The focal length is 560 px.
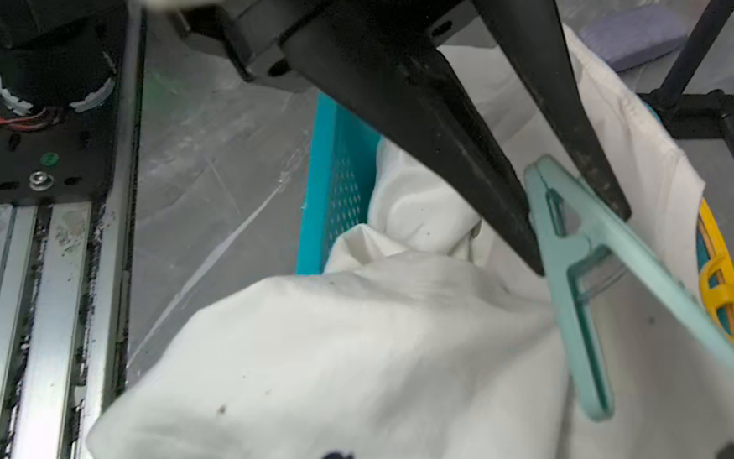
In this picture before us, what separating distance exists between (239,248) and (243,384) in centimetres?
23.4

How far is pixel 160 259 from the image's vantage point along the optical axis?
1.497ft

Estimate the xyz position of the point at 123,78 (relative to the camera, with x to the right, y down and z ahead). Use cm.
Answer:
(-19.4, -12.2, 53.7)

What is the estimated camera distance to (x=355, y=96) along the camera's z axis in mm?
129

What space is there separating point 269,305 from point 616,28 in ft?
1.709

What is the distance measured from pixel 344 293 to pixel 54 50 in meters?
0.326

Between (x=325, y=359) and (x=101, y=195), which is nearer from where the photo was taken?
(x=325, y=359)

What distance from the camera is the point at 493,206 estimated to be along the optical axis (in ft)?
0.427

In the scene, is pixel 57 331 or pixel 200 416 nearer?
pixel 200 416

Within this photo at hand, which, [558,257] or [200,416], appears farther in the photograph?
[200,416]

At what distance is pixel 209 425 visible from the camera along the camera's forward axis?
0.787 ft

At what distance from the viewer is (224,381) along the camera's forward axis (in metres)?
0.238

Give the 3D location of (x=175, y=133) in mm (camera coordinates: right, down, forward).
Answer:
(-146, -77, 512)

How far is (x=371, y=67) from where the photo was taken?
12.6 centimetres

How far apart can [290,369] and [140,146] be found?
32.5 centimetres

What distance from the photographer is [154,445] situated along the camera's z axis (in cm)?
24.8

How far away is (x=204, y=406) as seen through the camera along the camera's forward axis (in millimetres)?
239

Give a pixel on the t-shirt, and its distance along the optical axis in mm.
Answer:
[389, 410], 233 mm
